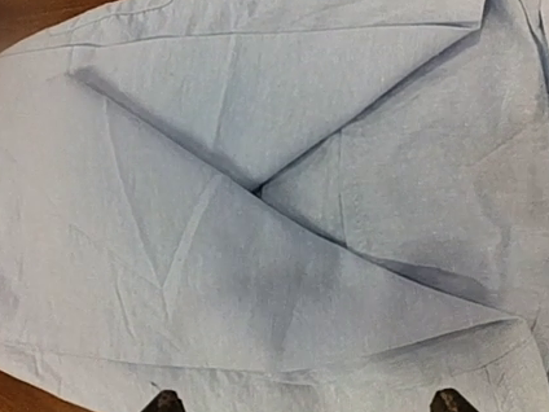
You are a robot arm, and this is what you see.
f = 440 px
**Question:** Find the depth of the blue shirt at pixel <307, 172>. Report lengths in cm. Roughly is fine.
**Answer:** 19

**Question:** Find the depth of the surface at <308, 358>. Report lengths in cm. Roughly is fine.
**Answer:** 18

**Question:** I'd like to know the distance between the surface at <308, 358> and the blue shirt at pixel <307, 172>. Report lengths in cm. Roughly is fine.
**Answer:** 8

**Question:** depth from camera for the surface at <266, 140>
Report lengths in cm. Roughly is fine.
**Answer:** 20

